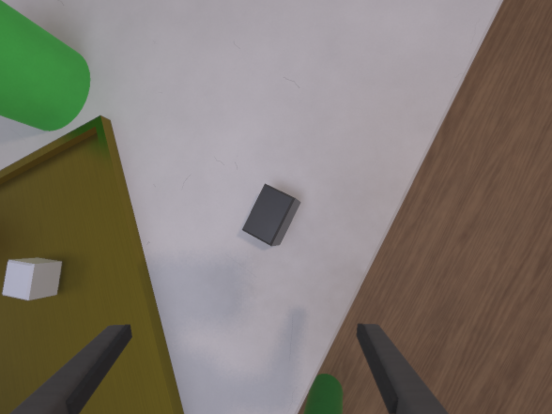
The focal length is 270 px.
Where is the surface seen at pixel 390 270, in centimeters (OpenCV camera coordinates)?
(31.5, 17.7, 74.9)

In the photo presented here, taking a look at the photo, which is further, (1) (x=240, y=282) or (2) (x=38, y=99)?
(2) (x=38, y=99)

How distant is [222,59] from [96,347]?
20.6 centimetres

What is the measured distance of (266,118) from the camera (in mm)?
200

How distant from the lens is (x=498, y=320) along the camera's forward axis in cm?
67.5

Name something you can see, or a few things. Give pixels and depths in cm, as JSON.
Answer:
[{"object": "block", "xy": [32, 278], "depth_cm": 20.8}, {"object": "tray", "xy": [94, 293], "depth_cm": 21.9}, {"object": "mug", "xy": [25, 69], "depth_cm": 20.1}]

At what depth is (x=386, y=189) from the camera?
6.86 inches

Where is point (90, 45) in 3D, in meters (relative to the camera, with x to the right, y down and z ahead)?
(-0.172, -0.150, 0.253)

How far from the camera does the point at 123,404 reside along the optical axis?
0.665 feet

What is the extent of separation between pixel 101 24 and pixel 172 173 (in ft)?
0.544

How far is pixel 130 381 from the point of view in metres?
0.203

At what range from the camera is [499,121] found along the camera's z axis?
0.718m

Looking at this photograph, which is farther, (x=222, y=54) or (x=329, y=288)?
(x=222, y=54)

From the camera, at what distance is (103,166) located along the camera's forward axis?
0.230 metres

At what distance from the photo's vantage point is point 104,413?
20.6 centimetres

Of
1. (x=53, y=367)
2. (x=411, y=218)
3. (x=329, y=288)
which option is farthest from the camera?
(x=411, y=218)

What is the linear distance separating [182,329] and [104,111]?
0.197 metres

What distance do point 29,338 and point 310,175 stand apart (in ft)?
0.892
